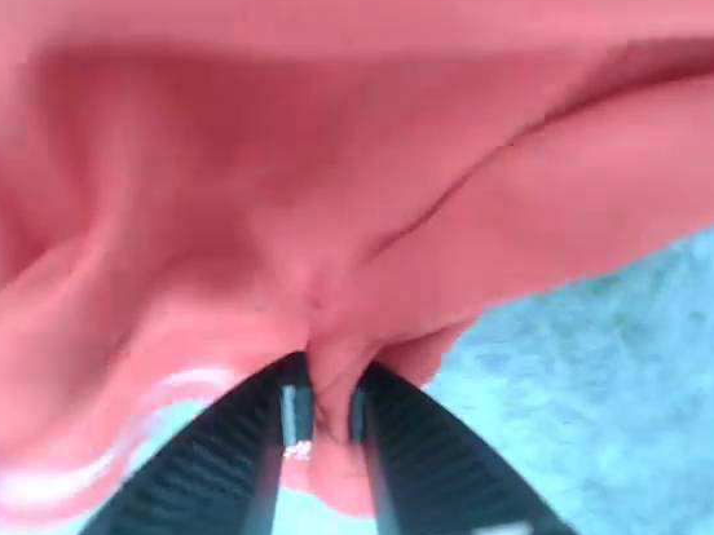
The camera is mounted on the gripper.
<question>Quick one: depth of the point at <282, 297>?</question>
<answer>14.5 cm</answer>
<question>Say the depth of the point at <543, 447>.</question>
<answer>19.1 cm</answer>
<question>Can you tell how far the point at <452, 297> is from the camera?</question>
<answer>14.0 cm</answer>
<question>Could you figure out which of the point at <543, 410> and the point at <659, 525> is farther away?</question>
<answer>the point at <659, 525></answer>
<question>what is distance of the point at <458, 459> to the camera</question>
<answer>9.6 cm</answer>
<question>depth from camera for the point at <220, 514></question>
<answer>8.5 cm</answer>
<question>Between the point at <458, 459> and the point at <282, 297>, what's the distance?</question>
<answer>6.5 cm</answer>
